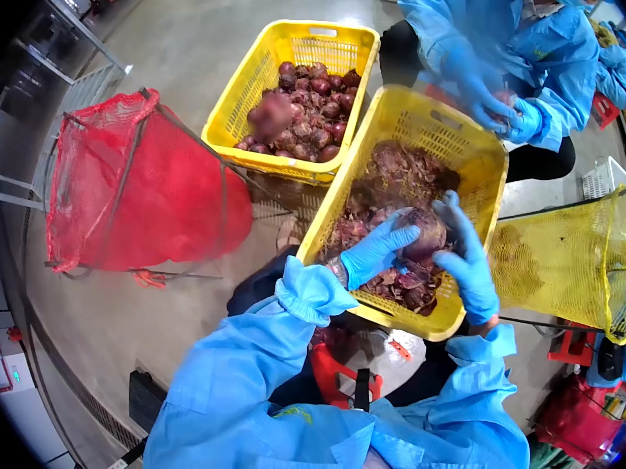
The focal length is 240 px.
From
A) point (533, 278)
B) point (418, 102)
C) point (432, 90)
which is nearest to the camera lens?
point (533, 278)

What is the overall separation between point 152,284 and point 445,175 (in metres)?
0.96

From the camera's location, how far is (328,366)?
0.66 metres

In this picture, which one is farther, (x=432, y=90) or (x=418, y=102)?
(x=432, y=90)

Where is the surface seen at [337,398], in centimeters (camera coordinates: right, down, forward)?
(5.8, 42.7, 51.8)

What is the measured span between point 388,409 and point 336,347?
385 mm

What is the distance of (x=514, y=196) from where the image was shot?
0.75 m

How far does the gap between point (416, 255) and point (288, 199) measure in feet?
2.05

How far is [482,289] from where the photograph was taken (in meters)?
0.26

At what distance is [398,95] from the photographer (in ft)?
1.85

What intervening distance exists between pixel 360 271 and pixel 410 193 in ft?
1.89

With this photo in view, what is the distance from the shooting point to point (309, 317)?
0.31 metres

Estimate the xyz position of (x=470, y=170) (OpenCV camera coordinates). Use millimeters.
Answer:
(546, -222, 688)

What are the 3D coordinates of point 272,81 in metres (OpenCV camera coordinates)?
(-0.171, -0.614, 0.816)

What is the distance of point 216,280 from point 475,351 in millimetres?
846

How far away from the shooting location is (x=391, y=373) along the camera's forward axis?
0.76 m

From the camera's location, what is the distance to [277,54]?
30.29 inches

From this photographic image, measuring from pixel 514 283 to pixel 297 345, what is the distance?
53.4 centimetres

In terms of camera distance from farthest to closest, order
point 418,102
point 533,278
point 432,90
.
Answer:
point 432,90 > point 418,102 > point 533,278

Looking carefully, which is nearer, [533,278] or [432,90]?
[533,278]

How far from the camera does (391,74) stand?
1.760 feet

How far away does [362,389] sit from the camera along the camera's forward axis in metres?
0.46
